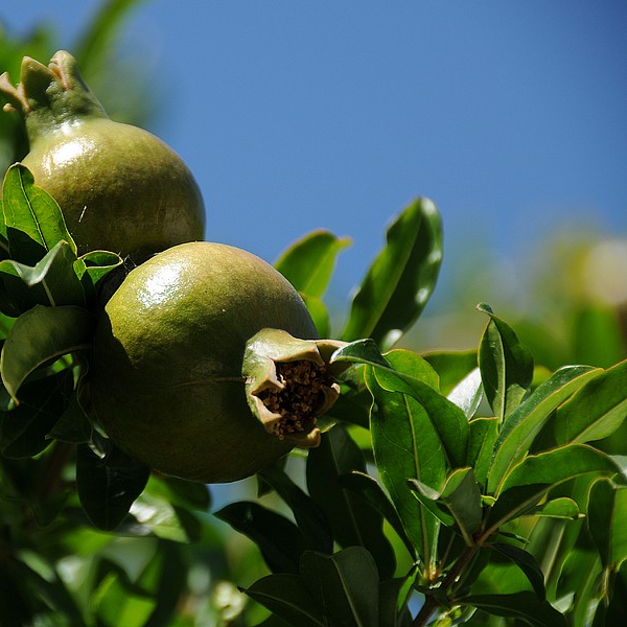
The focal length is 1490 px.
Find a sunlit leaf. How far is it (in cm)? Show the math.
Location: (398, 277)
Endpoints: (370, 337), (433, 203)
Size in the image = √((433 - 370)² + (337 - 203)²) = 148 px
Real size ≈ 5.1 cm
Depth = focal length · real size / size in the image = 1490 · 5.1 / 148 = 51.3 cm
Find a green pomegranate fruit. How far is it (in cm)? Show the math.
Location: (203, 365)
Endpoints: (125, 279), (288, 450)
Size in the image = √((288 - 125)² + (450 - 279)²) = 236 px
Real size ≈ 6.5 cm
Depth = focal length · real size / size in the image = 1490 · 6.5 / 236 = 41.0 cm
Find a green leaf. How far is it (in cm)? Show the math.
Location: (408, 460)
Endpoints: (372, 366), (433, 562)
Size in the image = √((433 - 372)² + (562 - 366)²) = 205 px
Real size ≈ 6.0 cm
Depth = focal length · real size / size in the image = 1490 · 6.0 / 205 = 43.6 cm
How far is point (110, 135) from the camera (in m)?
0.453
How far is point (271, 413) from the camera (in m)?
0.396
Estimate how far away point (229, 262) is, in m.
0.417
